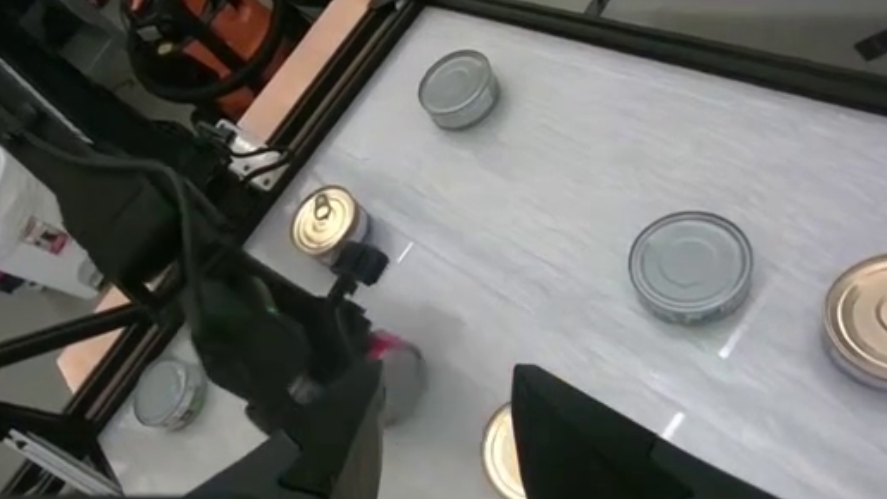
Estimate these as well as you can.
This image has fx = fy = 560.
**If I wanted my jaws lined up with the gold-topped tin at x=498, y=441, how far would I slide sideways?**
2.5 in to the right

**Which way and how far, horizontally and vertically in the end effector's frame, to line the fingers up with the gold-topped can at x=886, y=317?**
11.6 in to the right and 3.3 in down

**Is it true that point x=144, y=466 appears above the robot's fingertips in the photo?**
no

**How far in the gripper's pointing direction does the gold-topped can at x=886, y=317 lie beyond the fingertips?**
8.8 in

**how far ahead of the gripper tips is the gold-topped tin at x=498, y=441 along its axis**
10.4 in

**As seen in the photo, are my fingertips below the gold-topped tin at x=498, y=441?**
no

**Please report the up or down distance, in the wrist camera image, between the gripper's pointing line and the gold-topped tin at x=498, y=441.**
8.2 in down

